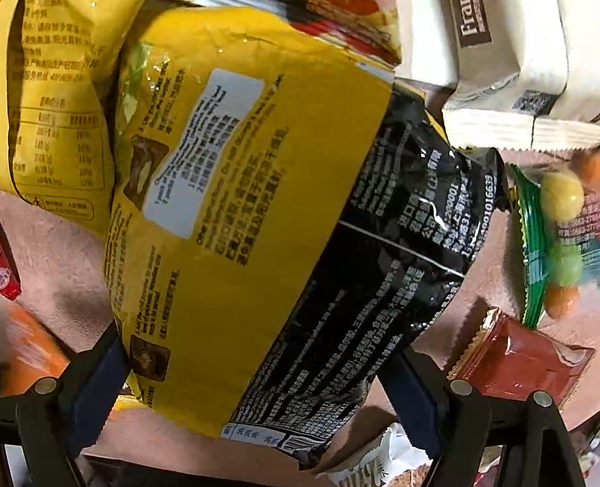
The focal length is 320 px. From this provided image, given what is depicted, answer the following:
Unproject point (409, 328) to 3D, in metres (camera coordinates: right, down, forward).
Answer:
(0.028, 0.021, 0.078)

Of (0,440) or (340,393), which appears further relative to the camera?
(340,393)

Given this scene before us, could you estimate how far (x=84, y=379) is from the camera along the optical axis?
6.5cm

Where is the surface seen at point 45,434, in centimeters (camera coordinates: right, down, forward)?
(-5.1, 4.2, 4.4)

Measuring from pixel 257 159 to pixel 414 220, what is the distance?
0.118 feet

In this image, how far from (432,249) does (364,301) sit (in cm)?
2.0

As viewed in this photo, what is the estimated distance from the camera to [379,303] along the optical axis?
0.07 meters

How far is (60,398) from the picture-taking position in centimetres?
5.8

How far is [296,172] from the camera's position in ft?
0.21

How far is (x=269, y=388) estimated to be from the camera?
0.08 m

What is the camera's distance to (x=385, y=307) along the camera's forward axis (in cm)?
7.5

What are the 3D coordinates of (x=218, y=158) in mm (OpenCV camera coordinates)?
(-17, -18, 66)

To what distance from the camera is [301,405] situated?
0.295ft

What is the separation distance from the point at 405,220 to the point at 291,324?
0.114 ft

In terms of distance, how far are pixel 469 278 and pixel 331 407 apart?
0.14 m

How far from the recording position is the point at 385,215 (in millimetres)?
67

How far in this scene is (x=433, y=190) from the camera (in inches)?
2.68

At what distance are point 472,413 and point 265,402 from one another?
5.8 cm
